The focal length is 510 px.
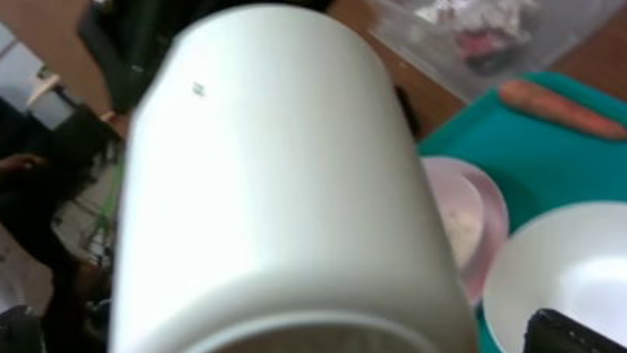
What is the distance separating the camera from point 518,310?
30.7 centimetres

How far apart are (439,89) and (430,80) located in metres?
0.027

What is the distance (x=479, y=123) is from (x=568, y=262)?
210 millimetres

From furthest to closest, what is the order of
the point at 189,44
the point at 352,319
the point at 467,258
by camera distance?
the point at 467,258
the point at 189,44
the point at 352,319

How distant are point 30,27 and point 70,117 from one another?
2.868 metres

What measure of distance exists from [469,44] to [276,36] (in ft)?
1.368

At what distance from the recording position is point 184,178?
80 mm

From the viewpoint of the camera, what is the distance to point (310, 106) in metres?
0.085

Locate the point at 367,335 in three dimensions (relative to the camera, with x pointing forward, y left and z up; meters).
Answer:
(0.065, -0.007, -0.020)

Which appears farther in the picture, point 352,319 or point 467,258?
point 467,258

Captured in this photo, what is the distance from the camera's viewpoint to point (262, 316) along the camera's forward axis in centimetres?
6.1

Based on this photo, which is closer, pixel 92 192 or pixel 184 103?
pixel 184 103

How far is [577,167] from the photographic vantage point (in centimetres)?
40.5

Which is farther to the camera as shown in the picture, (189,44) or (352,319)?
(189,44)

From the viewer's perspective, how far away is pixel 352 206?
0.070 meters

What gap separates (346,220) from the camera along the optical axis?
6.8cm

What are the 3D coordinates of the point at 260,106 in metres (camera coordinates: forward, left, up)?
(0.085, 0.009, 0.012)

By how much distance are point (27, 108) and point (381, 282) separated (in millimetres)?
3694

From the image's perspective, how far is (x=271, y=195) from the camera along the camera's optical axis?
0.070 meters

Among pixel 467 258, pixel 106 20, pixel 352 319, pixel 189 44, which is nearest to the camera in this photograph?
pixel 352 319

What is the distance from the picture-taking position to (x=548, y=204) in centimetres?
39.9

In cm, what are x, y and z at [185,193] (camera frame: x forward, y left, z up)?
(7.7, 2.0, -0.3)
